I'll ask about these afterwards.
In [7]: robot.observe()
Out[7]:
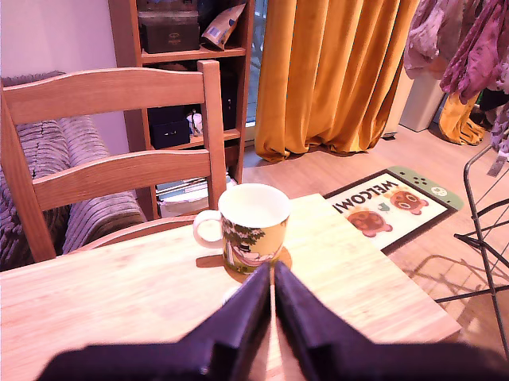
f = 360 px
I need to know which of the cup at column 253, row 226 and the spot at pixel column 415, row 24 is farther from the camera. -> the spot at pixel column 415, row 24
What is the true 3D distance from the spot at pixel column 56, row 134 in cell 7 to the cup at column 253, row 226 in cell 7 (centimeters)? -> 74.5 centimeters
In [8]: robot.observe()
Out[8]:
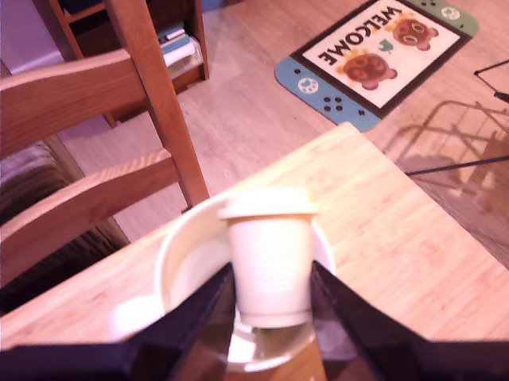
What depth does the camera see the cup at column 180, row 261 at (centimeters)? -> 17.7 centimeters
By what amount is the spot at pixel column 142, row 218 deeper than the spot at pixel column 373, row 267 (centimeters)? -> 83.5 centimeters
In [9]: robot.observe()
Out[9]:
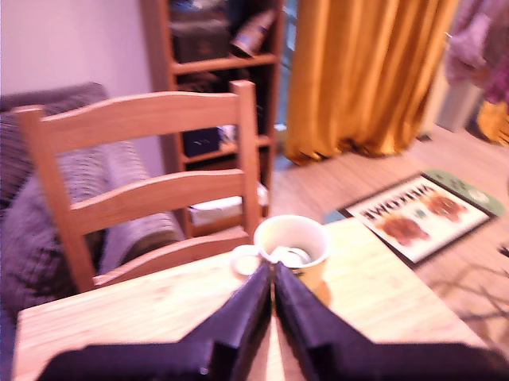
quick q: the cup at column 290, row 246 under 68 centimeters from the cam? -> yes
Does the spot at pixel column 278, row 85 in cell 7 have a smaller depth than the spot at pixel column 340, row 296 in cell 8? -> no
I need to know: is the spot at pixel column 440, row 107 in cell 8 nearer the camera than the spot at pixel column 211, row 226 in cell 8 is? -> no
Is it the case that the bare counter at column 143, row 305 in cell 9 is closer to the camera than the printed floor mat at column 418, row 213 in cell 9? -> yes
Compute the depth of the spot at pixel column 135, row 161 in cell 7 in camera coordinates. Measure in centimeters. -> 58.5 centimeters
